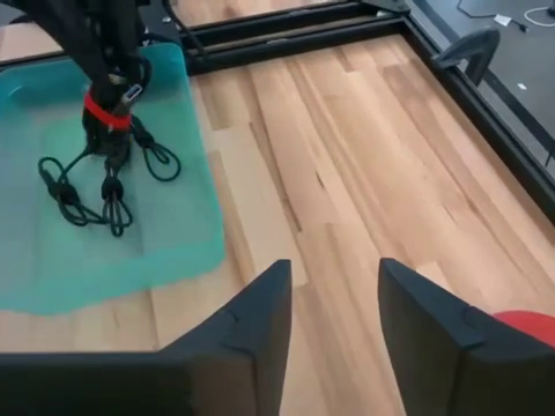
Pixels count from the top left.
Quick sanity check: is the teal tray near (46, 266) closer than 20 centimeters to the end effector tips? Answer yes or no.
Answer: no
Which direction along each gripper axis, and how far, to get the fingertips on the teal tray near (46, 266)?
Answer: 24.1 centimeters to the left, then 11.0 centimeters down, then 20.1 centimeters forward
